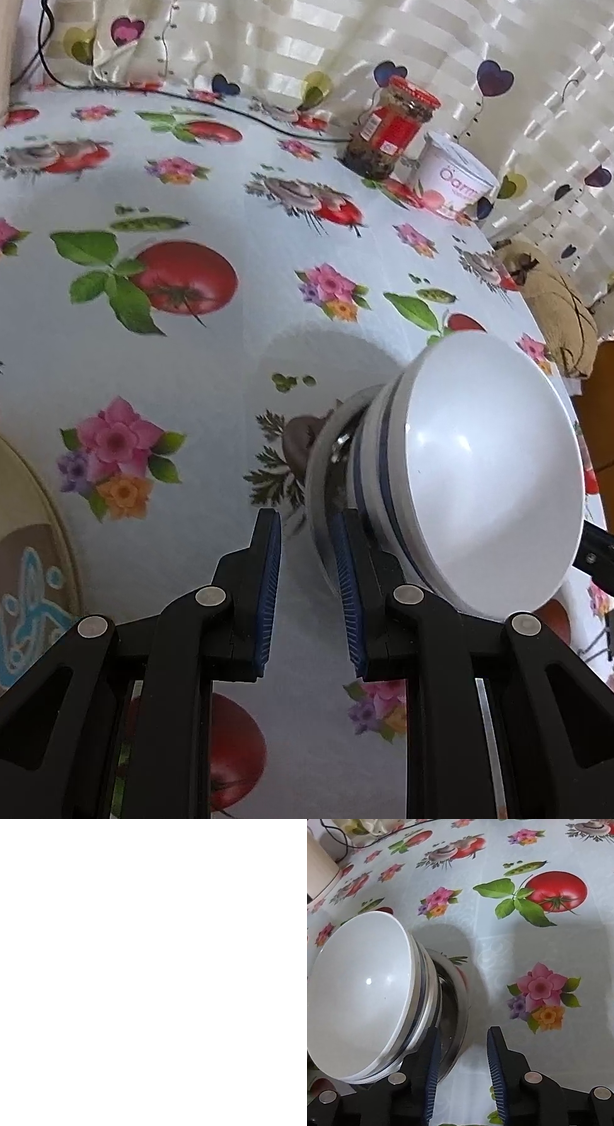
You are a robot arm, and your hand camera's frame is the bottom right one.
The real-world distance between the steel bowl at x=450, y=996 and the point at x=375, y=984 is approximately 60 millimetres.
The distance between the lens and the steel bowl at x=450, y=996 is 164 millimetres.
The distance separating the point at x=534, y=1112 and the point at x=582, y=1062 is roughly 93 millimetres.
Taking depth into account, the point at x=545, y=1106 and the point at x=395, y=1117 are 48 millimetres apart.
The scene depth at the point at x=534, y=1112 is 64 millimetres.
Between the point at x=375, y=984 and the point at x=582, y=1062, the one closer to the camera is the point at x=582, y=1062.
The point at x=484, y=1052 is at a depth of 166 millimetres.
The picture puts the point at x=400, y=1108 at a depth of 65 millimetres.
